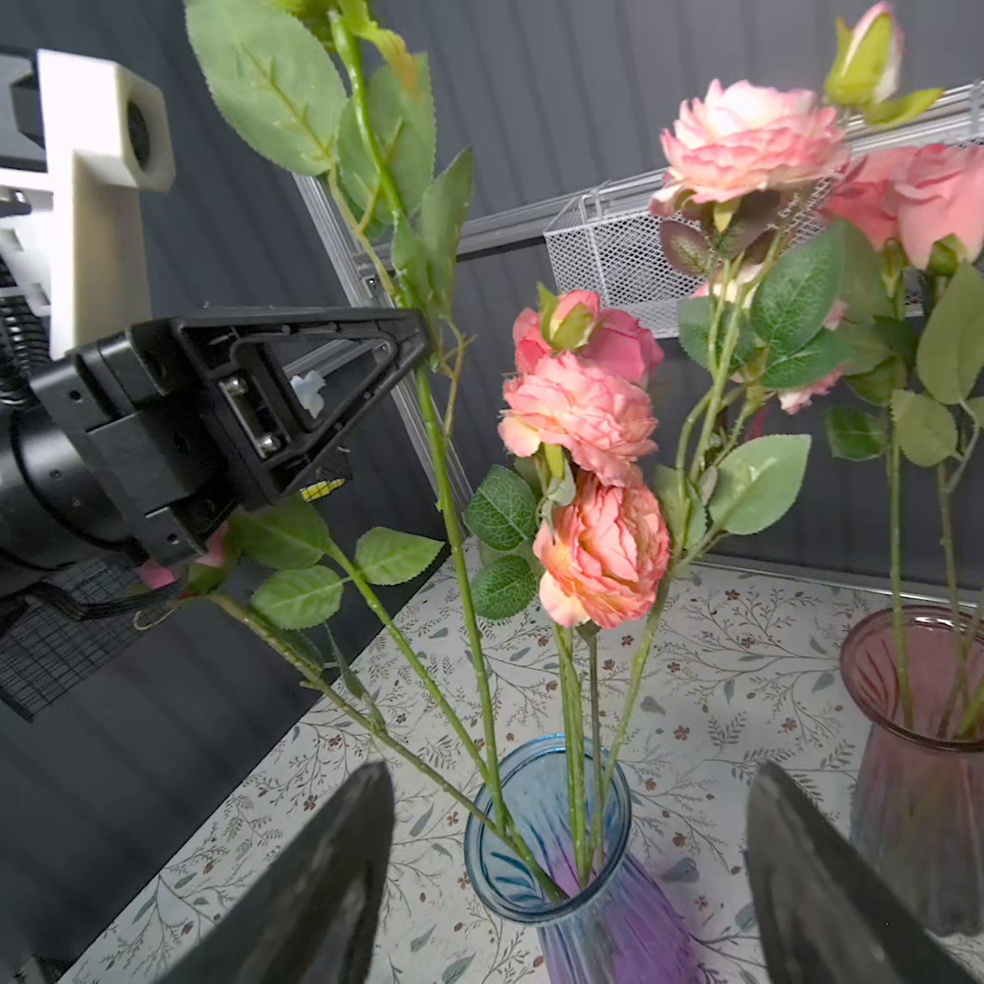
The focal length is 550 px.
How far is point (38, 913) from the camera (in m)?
0.594
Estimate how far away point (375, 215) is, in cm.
20.3
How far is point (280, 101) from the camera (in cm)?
18.8
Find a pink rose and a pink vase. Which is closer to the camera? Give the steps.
Pink rose: pixel (600, 551), depth ≈ 25.1 cm
Pink vase: pixel (928, 817), depth ≈ 34.6 cm
Comparison: 25.1 < 34.6
Closer: pink rose
